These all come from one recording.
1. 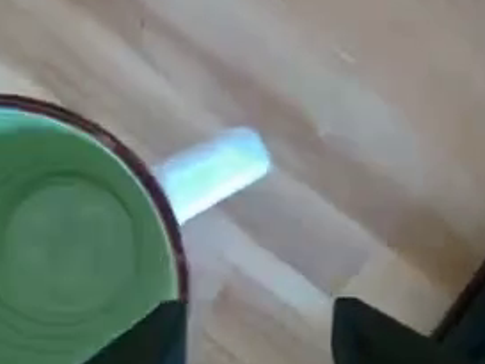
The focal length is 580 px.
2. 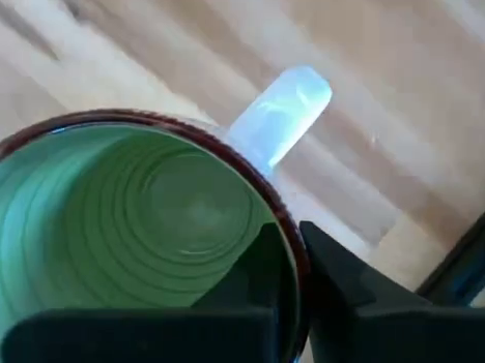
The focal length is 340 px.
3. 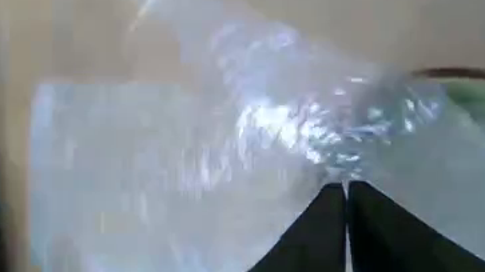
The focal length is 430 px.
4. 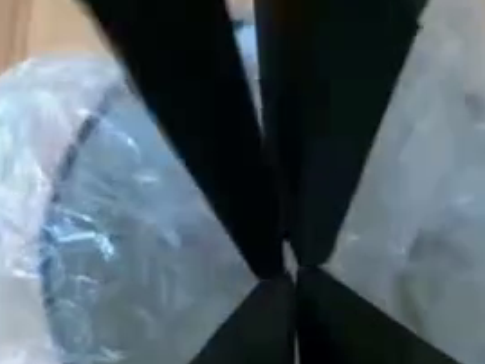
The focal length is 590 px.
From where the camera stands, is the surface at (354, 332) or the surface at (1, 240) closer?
the surface at (354, 332)
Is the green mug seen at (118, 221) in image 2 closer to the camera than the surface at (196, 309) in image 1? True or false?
true
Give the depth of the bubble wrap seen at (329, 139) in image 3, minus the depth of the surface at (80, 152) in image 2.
12.3 centimeters
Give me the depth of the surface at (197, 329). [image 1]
approx. 21.2 centimeters
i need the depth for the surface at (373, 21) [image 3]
approx. 22.0 centimeters
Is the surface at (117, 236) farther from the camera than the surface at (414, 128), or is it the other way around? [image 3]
the surface at (117, 236)
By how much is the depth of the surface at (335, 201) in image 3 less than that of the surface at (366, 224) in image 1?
13.6 centimeters
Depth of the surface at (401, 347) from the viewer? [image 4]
approx. 7.3 centimeters
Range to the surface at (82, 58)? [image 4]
approx. 20.1 centimeters
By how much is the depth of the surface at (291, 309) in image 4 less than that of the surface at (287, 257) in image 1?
13.2 centimeters
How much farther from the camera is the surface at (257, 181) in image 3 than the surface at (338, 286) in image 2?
17.4 centimeters
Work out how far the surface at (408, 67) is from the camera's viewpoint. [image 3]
approx. 21.5 centimeters
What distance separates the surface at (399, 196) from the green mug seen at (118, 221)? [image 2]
approx. 16.6 centimeters
